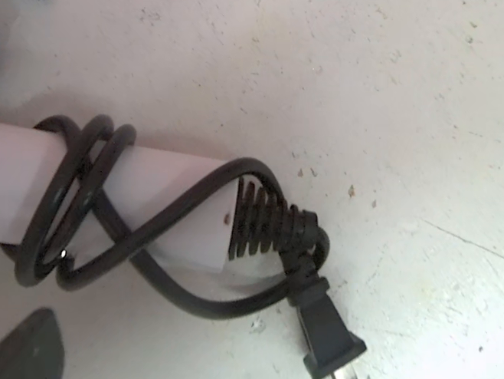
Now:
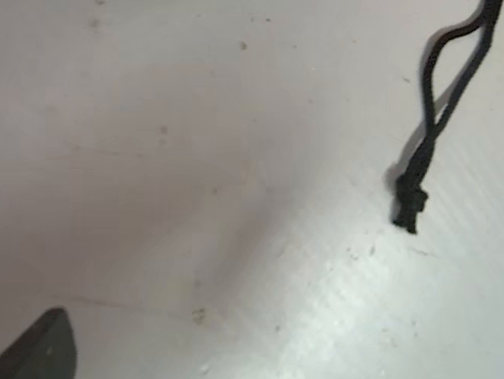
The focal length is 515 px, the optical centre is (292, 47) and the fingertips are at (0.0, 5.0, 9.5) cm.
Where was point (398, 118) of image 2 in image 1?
out of view
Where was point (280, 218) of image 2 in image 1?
out of view
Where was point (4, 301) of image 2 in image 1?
[406, 223]
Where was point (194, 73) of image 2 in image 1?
out of view
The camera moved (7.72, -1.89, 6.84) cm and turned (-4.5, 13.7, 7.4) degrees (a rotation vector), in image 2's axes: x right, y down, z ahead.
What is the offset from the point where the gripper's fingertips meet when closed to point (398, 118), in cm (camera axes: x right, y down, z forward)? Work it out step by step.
In image 1: out of view, so can't triangulate
Estimated depth ≈ 17.5 cm
Right of the camera ≈ 3.6 cm
Down from the camera ≈ 2.2 cm
Offset = (right, down, depth) - fingertips = (3.6, 2.2, 17.5) - (0.0, 5.0, 9.5) = (3.6, -2.8, 8.0) cm
Would closing now pinch that exact spot? no
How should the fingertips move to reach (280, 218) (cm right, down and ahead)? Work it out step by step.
In image 1: out of view, so can't triangulate
Estimated depth ≈ 15.8 cm
Right of the camera ≈ -0.4 cm
Down from the camera ≈ 4.9 cm
Offset = (right, down, depth) - fingertips = (-0.4, 4.9, 15.8) - (0.0, 5.0, 9.5) = (-0.4, -0.1, 6.3) cm
Would closing now pinch that exact spot? no
